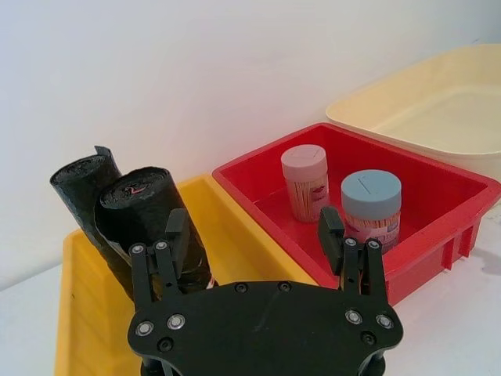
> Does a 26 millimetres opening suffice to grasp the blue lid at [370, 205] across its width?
no
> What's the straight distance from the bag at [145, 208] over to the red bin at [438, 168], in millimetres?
292 millimetres
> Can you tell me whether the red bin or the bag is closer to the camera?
the bag
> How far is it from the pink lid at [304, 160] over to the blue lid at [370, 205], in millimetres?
111 millimetres
